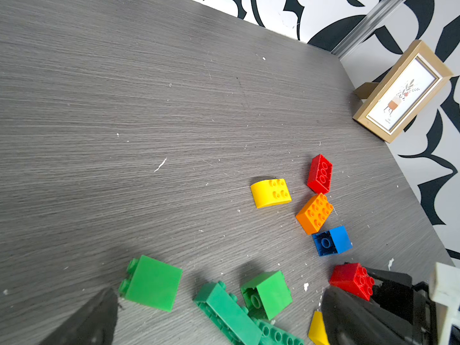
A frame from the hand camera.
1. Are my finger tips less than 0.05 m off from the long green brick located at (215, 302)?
no
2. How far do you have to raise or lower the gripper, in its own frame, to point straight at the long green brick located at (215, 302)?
down: 0.091 m
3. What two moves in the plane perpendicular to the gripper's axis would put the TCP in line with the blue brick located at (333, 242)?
right: 0.166 m, then down: 0.123 m
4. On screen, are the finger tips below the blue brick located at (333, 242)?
yes
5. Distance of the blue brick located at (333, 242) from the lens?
0.304 m
